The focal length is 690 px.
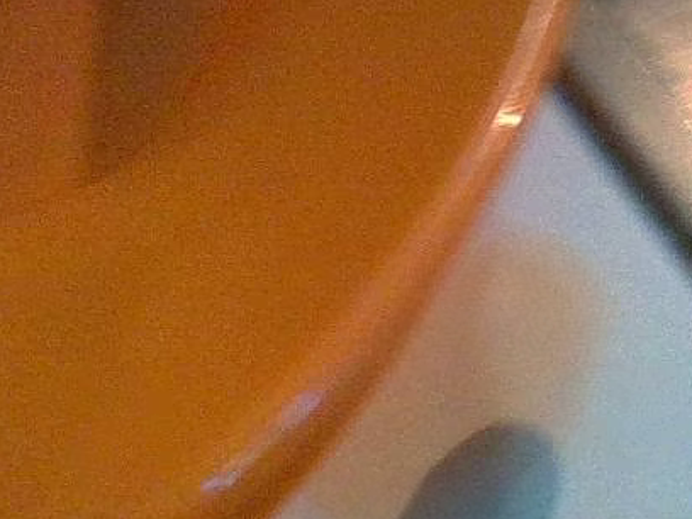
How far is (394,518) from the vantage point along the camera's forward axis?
0.352 ft

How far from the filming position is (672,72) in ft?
0.443

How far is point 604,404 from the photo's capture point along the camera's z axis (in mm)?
115

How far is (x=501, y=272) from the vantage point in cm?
12.1

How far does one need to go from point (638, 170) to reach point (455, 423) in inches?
2.36

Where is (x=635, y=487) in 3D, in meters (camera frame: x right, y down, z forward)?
(0.047, 0.037, 0.110)

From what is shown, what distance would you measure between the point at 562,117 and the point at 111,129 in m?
0.083

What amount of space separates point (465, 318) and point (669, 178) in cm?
5.0

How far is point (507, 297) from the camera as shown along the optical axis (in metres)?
0.119

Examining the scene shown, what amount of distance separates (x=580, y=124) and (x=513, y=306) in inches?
1.55

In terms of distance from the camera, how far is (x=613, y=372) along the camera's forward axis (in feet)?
0.384

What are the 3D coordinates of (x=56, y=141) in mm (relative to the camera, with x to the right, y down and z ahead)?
(-48, -20, 118)

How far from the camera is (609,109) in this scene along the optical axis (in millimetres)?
131

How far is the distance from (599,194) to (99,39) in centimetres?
9.7

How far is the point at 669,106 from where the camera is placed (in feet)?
0.433

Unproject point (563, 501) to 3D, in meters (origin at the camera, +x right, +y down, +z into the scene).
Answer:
(0.035, 0.038, 0.109)

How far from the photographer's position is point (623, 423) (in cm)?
11.4
